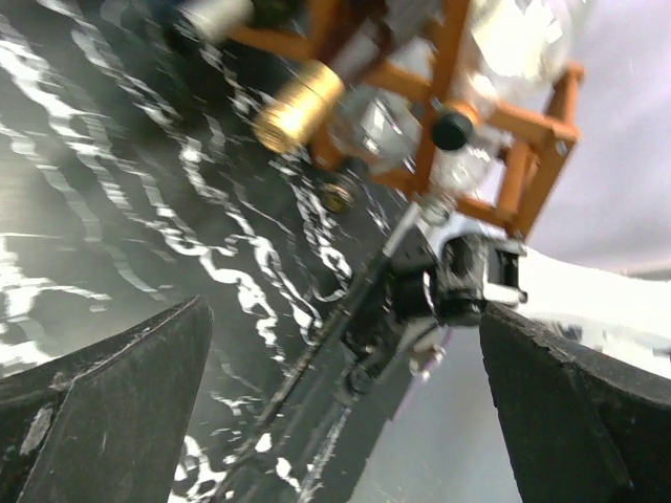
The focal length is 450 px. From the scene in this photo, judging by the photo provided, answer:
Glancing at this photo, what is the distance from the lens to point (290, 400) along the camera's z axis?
1.315ft

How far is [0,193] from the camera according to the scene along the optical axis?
11.00 inches

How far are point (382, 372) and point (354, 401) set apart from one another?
51mm

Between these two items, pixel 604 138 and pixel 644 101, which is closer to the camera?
pixel 644 101

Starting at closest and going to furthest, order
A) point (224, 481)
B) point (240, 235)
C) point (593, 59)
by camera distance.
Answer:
point (224, 481) < point (240, 235) < point (593, 59)

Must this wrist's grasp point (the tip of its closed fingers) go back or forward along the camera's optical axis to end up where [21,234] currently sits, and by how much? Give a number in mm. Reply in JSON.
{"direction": "forward", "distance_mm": 134}

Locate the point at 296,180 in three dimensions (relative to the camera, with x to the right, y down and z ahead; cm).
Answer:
(-3.9, -7.1, 45.6)

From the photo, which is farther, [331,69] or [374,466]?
[374,466]

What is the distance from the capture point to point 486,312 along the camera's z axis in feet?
0.47

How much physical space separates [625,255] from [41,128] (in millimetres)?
742

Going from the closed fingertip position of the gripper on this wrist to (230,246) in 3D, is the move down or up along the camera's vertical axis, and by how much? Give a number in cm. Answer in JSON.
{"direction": "up", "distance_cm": 2.3}

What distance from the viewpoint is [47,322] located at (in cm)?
28.3

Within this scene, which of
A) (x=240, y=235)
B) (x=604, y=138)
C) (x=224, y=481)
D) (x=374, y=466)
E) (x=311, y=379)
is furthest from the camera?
(x=604, y=138)

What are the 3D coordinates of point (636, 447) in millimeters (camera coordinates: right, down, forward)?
(46, 30, 66)

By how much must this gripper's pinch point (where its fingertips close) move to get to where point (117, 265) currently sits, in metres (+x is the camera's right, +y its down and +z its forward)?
(-0.154, -0.009, 0.170)

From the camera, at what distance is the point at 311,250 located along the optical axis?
1.488ft

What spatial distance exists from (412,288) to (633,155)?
0.37 metres

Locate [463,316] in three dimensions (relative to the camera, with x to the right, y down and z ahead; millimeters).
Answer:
(122, 62, 427)

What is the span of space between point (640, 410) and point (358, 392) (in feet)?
1.35

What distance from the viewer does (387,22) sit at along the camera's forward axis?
1.134 ft

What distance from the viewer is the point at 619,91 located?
544 millimetres

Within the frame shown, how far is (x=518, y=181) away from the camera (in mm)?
443

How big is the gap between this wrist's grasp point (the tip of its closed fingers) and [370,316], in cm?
34.4

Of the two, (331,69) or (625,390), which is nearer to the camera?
(625,390)

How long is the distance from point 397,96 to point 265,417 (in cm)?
29.9

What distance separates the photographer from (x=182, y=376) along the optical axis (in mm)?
125

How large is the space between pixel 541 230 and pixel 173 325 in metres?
0.70
